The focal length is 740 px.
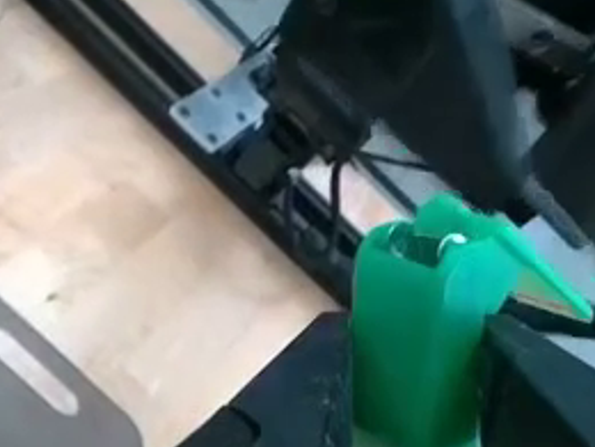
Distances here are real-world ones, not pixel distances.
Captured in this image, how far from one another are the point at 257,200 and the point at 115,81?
150 millimetres

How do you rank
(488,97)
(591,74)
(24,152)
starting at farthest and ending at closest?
(24,152), (591,74), (488,97)

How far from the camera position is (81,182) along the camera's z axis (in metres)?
0.529

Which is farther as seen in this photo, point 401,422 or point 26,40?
point 26,40

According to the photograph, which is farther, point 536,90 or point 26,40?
point 26,40

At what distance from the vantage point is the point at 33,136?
527 mm

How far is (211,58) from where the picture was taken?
705 mm

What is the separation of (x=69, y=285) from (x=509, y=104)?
389 mm

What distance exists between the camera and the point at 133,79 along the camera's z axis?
0.610 meters

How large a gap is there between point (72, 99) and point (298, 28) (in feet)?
1.423

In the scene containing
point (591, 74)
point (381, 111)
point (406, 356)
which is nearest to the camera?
point (406, 356)

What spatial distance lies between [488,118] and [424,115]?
18 mm

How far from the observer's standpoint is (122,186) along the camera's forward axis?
0.551 m

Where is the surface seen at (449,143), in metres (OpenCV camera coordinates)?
(0.030, -0.015, 0.141)

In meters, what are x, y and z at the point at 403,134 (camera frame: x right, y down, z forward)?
(0.022, -0.019, 0.154)

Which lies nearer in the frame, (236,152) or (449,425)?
(449,425)

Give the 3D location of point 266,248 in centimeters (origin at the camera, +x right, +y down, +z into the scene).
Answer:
(-2.4, 2.0, 60.9)

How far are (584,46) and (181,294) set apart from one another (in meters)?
0.378

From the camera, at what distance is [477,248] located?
0.327 feet

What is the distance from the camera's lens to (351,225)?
65.9 cm

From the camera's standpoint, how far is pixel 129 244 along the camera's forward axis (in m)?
0.523

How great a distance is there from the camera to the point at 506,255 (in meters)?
0.103

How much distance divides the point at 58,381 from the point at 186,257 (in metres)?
0.203
